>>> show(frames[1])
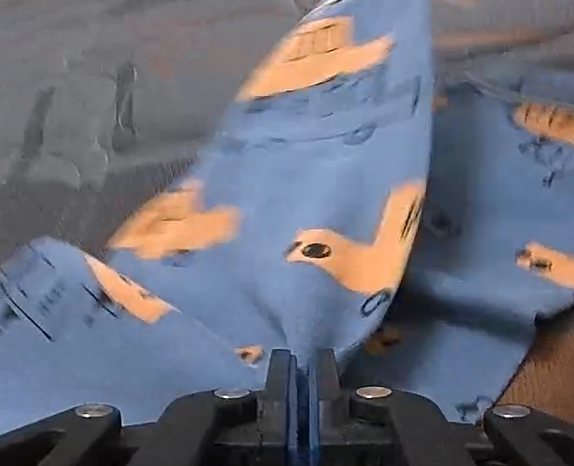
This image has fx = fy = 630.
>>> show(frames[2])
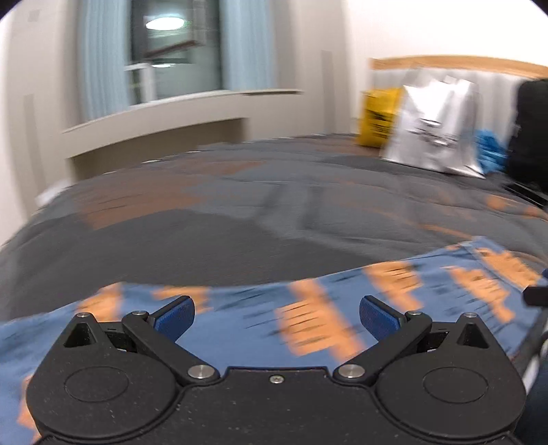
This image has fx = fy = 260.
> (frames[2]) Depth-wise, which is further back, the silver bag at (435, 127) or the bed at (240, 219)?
The silver bag
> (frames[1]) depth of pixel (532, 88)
33.8 centimetres
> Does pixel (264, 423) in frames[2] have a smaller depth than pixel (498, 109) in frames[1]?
Yes
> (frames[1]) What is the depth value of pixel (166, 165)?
35.4 centimetres
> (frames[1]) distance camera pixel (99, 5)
86.0 centimetres
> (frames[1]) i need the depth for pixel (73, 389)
20.2 centimetres
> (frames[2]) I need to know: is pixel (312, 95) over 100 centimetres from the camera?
Yes
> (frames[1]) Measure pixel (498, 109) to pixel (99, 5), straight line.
72.4 centimetres
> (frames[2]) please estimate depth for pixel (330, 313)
20.0 centimetres
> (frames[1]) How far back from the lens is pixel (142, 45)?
60.1 centimetres
